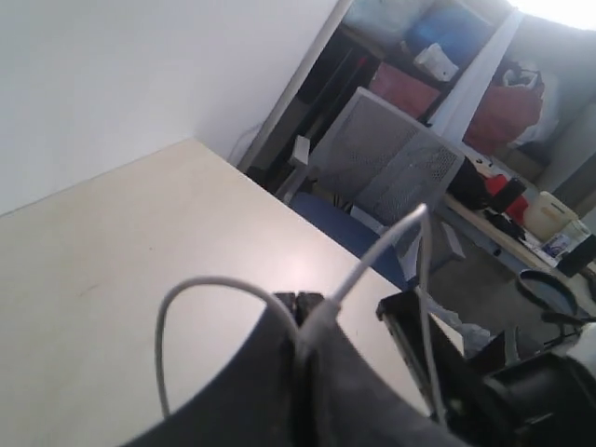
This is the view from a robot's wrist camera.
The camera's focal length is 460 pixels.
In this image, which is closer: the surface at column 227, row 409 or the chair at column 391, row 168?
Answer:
The surface at column 227, row 409, by the look of it.
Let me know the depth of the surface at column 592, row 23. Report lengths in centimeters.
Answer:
Roughly 133 cm from the viewpoint.
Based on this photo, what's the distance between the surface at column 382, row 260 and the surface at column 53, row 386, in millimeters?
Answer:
~1209 mm
